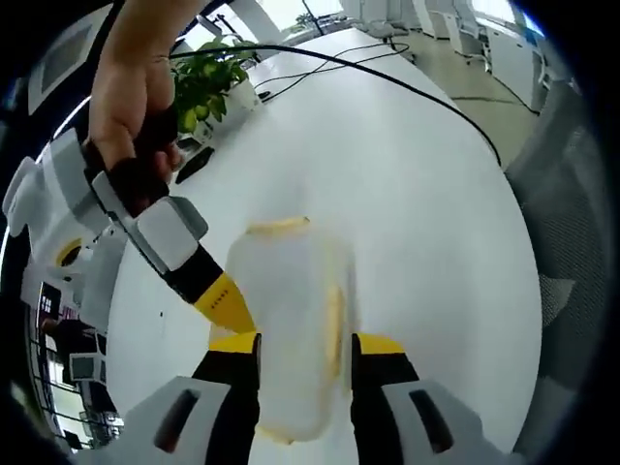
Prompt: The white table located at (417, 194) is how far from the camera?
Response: ~20.5cm

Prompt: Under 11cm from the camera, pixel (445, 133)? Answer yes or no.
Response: No

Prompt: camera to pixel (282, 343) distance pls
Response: ~20.0cm

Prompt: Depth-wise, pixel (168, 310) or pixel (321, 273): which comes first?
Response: Pixel (321, 273)

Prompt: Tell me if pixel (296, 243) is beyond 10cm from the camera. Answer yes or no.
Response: Yes

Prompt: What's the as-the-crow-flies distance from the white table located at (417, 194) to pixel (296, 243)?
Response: ~15.4cm

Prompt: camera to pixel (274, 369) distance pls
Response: ~19.0cm

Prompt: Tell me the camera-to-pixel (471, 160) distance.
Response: ~18.5cm

